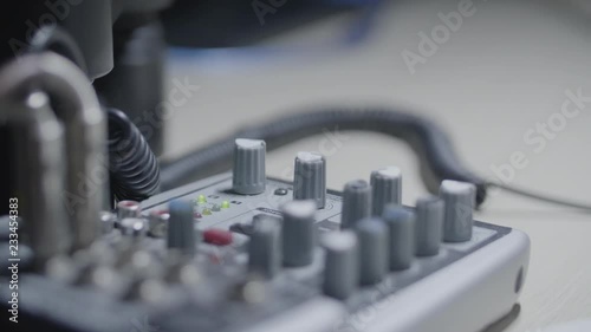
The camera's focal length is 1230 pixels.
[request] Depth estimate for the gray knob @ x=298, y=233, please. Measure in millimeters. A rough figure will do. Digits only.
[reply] 325
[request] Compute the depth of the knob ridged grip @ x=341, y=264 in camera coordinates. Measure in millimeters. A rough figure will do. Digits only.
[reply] 312
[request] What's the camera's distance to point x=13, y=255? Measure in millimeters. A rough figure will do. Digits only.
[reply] 322
